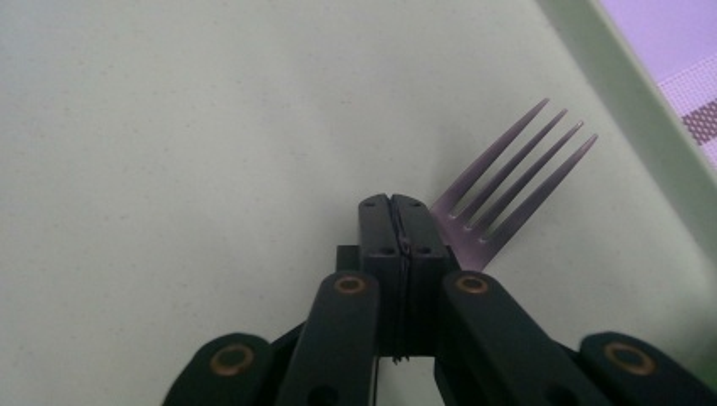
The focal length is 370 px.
Measured from the camera, the metal fork at (476, 241) is 9.5 centimetres away.
The spot at (49, 170) has a depth from the camera of 11.2 centimetres.
The z-distance from the camera to the spot at (448, 164) is 11.9 centimetres.
The distance from the camera to the spot at (421, 227) is 8.4 centimetres.
The actual distance between the metal fork at (476, 241) and the spot at (171, 171) is close to 9.3 centimetres.
The spot at (528, 266) lies at a distance from the spot at (448, 164) of about 4.0 centimetres.
